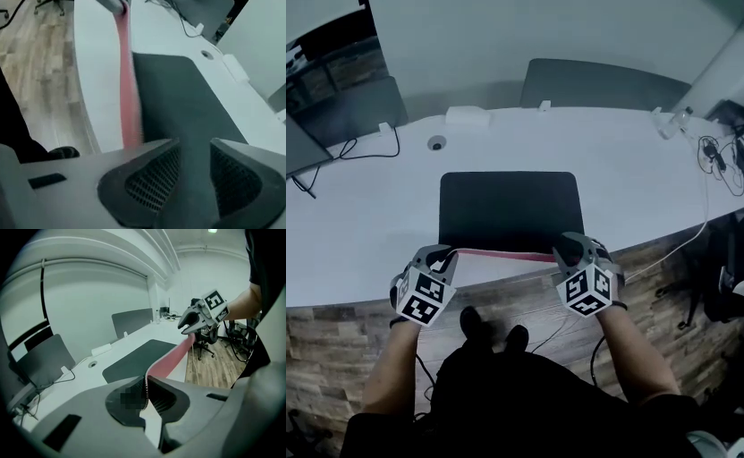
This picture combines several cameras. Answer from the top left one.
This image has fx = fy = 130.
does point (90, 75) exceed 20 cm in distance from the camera yes
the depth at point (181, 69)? Maybe 39.4 cm.
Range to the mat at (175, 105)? Around 31.7 cm.
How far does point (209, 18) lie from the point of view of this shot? Its depth is about 49.3 cm.
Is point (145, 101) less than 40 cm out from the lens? yes
